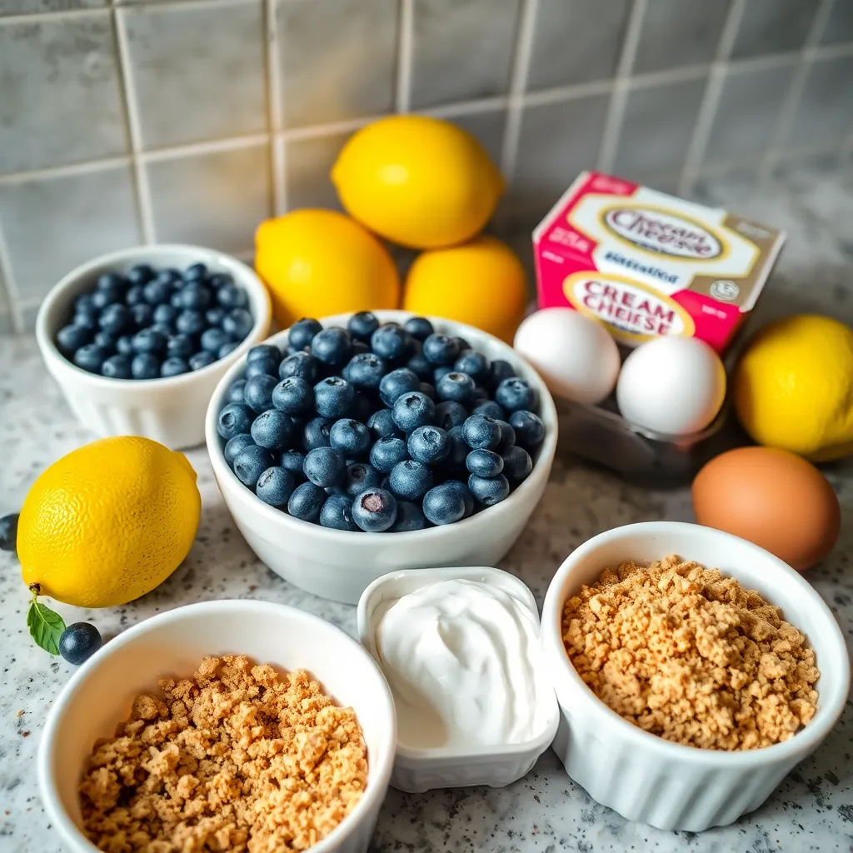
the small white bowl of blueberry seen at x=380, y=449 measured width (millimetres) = 138
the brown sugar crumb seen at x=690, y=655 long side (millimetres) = 97
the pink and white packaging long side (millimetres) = 106
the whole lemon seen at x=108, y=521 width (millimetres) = 61
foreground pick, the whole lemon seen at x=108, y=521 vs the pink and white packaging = whole lemon
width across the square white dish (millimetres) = 80
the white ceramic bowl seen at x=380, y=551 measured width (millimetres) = 124
